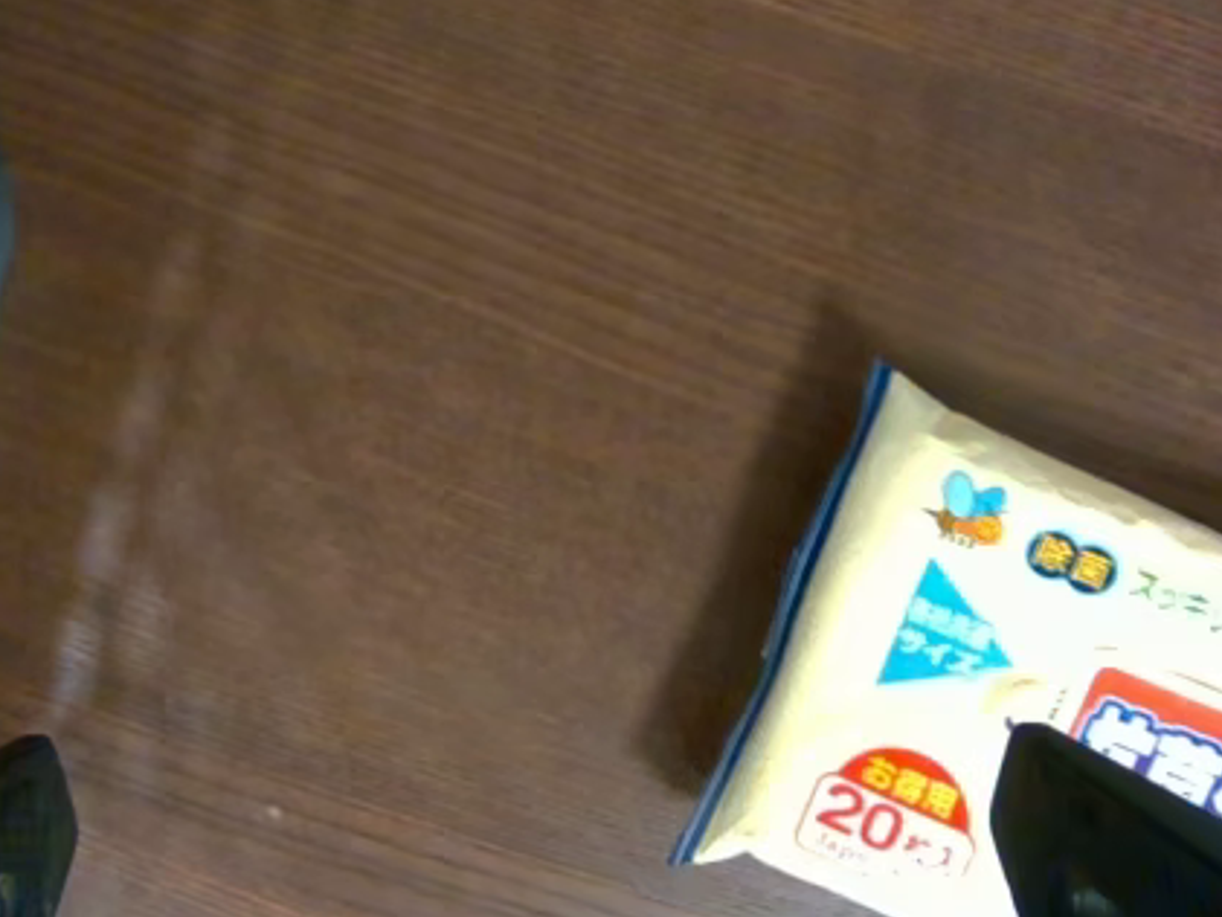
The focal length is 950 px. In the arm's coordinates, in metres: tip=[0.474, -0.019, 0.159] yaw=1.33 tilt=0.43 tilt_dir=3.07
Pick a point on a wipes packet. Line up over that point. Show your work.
Wipes packet: at (1005, 596)
Going straight down, the gripper lands at: (580, 552)
Offset right in the image ≈ 0.103 m
Offset up in the image ≈ -0.004 m
Image right, in the arm's axes = (cos(yaw), sin(yaw)) = (cos(1.33), sin(1.33)) = (0.238, 0.971)
Image up, in the arm's axes = (-sin(yaw), cos(yaw)) = (-0.971, 0.238)
Move = offset right × image right + offset up × image up = 0.103 × (0.238, 0.971) + (-0.004) × (-0.971, 0.238) = (0.028, 0.099) m
Goal = tip + move = (0.474, -0.019) + (0.028, 0.099) = (0.502, 0.080) m
Length of the move = √(0.028² + 0.099²) = 0.103 m
Lined up before the move (within 0.02 m)? 0.103 ≥ 0.02, so no
